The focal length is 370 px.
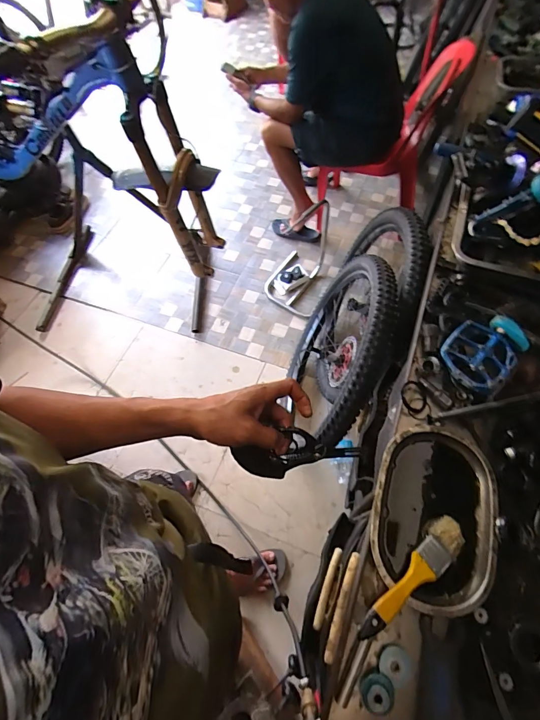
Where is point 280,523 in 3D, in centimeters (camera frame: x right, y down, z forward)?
(4.0, 54.6, 128.8)

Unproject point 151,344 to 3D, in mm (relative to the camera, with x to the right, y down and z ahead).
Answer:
(-516, -80, 1669)

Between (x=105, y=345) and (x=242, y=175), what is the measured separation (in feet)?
3.93

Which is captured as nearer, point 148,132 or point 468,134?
point 468,134

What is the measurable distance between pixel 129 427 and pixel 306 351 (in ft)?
3.63

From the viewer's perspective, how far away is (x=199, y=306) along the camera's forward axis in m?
1.71

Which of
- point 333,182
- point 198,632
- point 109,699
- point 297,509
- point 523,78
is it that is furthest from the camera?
point 333,182

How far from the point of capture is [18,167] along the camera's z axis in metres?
1.13

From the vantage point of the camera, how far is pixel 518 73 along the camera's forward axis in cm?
90.9

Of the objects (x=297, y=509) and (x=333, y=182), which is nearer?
(x=297, y=509)

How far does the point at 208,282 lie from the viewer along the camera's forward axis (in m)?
1.73

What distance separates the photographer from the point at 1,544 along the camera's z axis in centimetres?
21.9

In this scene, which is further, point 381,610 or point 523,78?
point 523,78

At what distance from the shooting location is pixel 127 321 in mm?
1720

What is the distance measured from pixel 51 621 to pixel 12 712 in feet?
0.15

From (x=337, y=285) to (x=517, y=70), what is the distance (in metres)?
0.78

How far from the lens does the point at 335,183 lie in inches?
76.60

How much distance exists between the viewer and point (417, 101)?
1.52 meters

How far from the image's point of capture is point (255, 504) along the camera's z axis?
132.6 cm

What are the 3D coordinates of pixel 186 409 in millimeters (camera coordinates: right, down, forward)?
(-90, 51, 417)

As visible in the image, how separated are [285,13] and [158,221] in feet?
3.19

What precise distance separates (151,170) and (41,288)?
120.8 centimetres

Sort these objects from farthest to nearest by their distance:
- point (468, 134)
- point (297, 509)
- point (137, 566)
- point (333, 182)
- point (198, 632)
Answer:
point (333, 182), point (297, 509), point (468, 134), point (198, 632), point (137, 566)
